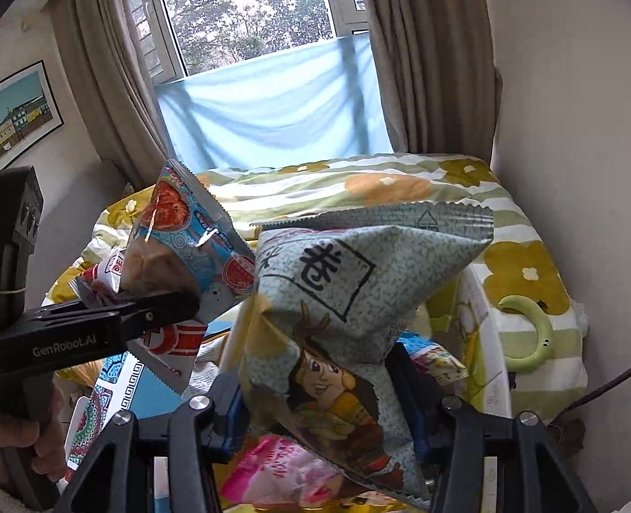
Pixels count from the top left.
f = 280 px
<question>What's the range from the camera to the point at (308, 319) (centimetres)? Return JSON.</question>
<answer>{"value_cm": 7.6}</answer>
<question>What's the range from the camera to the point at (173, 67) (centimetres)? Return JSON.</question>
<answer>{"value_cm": 112.2}</answer>
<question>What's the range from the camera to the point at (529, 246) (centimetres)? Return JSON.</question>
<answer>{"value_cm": 60.5}</answer>
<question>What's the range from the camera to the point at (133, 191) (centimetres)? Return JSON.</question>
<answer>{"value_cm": 139.3}</answer>
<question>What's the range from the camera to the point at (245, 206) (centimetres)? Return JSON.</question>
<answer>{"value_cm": 102.6}</answer>
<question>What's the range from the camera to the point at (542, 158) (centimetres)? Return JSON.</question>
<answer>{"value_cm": 71.5}</answer>
